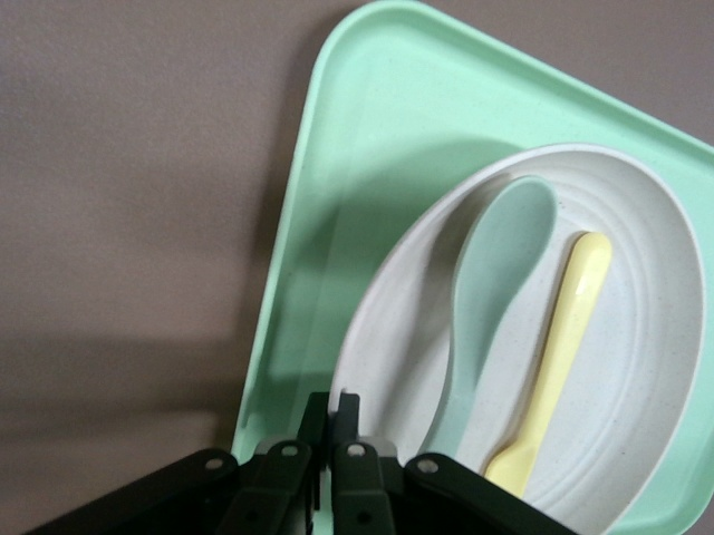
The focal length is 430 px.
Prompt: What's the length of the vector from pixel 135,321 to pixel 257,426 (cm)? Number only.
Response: 6.3

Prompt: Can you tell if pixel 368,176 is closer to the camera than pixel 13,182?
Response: no

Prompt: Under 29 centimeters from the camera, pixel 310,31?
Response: yes

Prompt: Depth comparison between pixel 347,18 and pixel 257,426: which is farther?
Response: pixel 257,426

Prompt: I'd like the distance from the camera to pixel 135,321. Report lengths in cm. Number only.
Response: 15.0

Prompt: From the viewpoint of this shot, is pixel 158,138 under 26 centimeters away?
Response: yes

